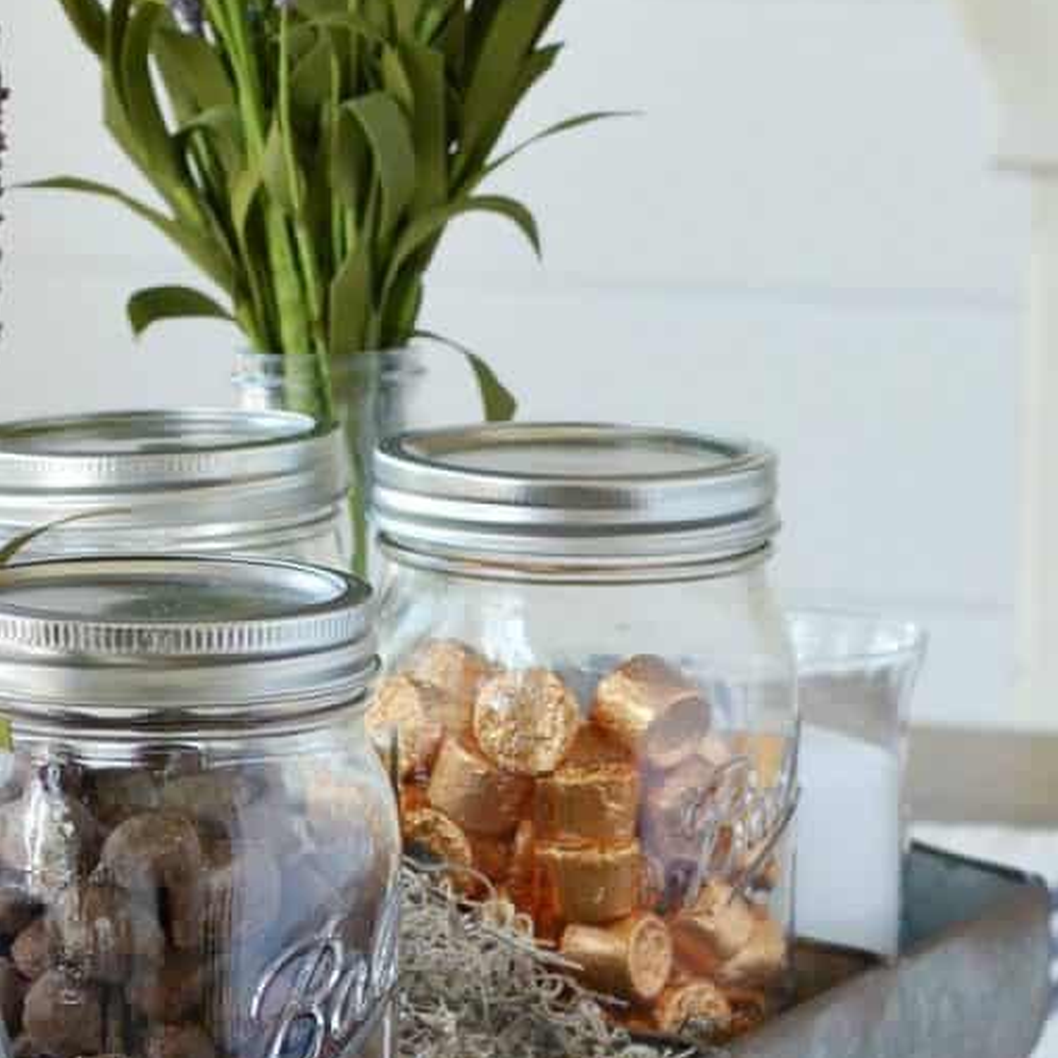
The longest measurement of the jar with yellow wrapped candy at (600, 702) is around 135 millimeters.
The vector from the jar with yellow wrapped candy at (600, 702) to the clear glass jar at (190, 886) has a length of 172 millimeters.
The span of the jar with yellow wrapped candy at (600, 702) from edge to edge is 86 millimeters.
